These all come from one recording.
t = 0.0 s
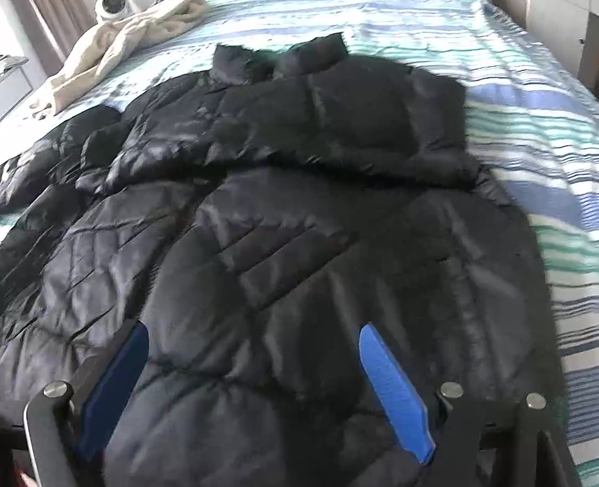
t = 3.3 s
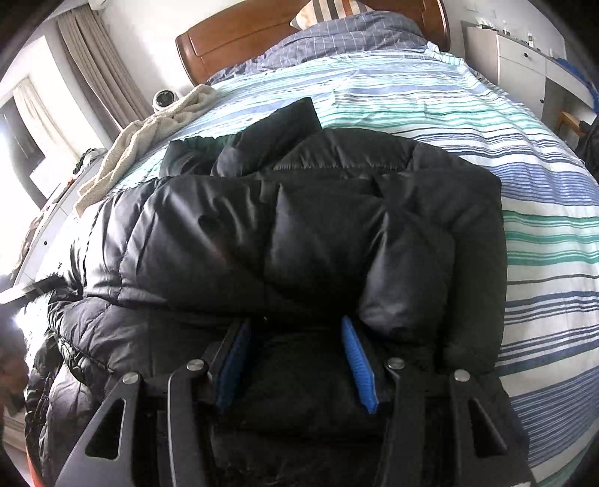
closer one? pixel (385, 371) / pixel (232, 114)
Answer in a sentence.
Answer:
Measured from the camera, the closer of pixel (385, 371) and pixel (232, 114) is pixel (385, 371).
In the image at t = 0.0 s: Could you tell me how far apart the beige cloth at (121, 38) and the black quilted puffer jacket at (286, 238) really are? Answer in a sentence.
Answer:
A straight line from the beige cloth at (121, 38) to the black quilted puffer jacket at (286, 238) would be 777 mm long.
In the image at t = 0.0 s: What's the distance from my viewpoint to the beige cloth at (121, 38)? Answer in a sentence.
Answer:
The camera is separated from the beige cloth at (121, 38) by 599 mm.
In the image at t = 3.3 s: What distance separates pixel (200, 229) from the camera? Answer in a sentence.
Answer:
The distance from the camera to pixel (200, 229) is 100 mm.
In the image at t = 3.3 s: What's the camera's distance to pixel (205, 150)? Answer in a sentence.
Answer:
The estimated depth of pixel (205, 150) from the camera is 256 mm.
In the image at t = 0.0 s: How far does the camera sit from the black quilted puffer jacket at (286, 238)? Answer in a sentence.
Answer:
The estimated depth of the black quilted puffer jacket at (286, 238) from the camera is 209 mm.
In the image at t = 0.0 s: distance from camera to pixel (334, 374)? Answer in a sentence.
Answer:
The estimated depth of pixel (334, 374) from the camera is 140 mm.
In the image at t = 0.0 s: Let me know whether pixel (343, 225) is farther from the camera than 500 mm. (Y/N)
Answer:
N
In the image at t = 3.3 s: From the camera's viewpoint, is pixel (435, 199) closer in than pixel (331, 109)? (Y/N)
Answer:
Y
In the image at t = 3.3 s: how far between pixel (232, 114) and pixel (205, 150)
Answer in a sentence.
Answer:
Pixel (232, 114) and pixel (205, 150) are 288 mm apart.
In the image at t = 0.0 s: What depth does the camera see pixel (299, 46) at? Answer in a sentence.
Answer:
Relative to the camera, pixel (299, 46) sits at a depth of 428 mm.
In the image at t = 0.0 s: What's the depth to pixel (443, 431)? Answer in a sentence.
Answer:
The photo places pixel (443, 431) at a depth of 60 mm.
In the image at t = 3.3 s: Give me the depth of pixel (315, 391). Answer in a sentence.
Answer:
In camera coordinates, pixel (315, 391) has a depth of 79 mm.
